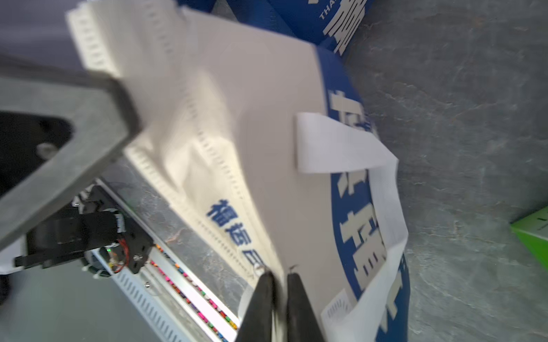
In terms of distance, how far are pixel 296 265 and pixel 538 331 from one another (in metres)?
0.329

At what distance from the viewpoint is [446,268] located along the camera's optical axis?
0.922 feet

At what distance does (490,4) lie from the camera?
10.53 inches

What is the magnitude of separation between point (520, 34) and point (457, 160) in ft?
0.499

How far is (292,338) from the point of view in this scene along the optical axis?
0.226 feet

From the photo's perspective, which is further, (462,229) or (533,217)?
(462,229)

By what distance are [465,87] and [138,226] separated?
56.5 cm

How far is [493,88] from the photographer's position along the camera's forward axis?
266mm

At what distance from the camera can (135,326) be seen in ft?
1.505

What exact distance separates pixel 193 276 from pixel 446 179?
1.337 ft

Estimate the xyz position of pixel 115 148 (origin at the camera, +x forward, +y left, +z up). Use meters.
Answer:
(0.063, 0.042, 0.006)

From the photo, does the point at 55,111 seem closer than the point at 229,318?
Yes

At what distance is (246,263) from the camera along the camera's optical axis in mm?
97

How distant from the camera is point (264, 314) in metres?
0.074

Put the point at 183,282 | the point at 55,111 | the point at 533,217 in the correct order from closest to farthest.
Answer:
the point at 55,111
the point at 533,217
the point at 183,282

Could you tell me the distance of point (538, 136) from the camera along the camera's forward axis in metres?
0.251

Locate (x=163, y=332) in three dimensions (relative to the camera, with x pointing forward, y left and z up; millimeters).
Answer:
(434, 197, -266)
